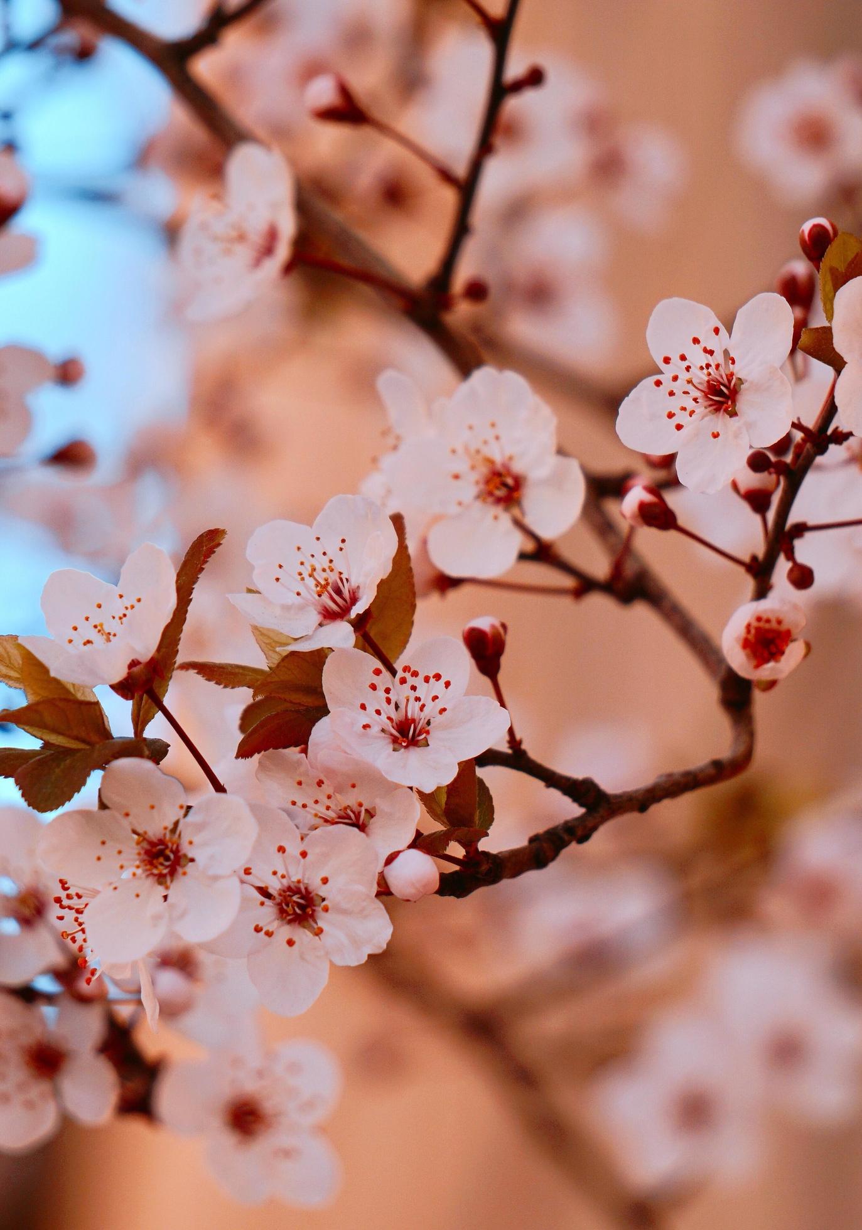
[INFO] measured distance the pink-tinged petal at 475,543 to pixel 842,295: 6.3 cm.
[INFO] measured distance pixel 12,398 to the open blossom facing camera at 150,860: 8.9 cm.
[INFO] measured distance pixel 339,713 to pixel 725,440: 5.1 cm.
[INFO] the pink-tinged petal at 475,543 depth estimate: 19.9 cm.
[INFO] far object pixel 725,440 vs pixel 12,398: Pixel 12,398.
